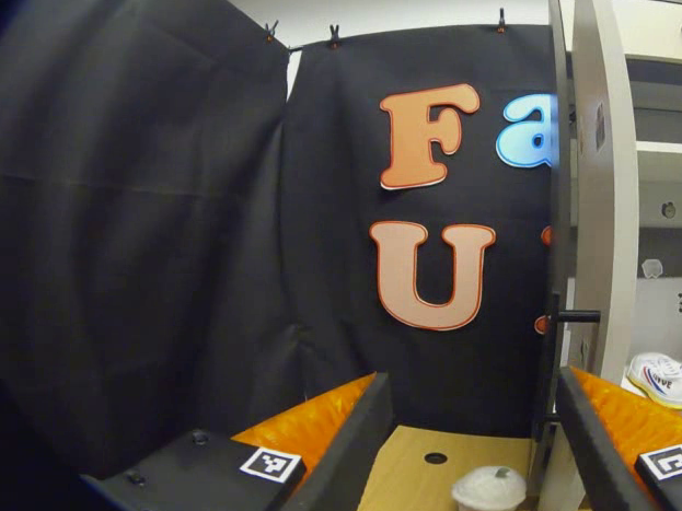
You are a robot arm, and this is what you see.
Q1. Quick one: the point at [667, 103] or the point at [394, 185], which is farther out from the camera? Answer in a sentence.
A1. Between the point at [667, 103] and the point at [394, 185], the one that lies farther from the camera is the point at [394, 185].

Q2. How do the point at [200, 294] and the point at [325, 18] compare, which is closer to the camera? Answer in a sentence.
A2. Comparing how far the point at [200, 294] and the point at [325, 18] are from the camera, the nearer is the point at [200, 294].

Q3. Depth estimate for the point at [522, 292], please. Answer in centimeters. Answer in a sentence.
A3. The range from the camera to the point at [522, 292] is 75.0 cm.

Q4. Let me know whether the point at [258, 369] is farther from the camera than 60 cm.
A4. Yes.

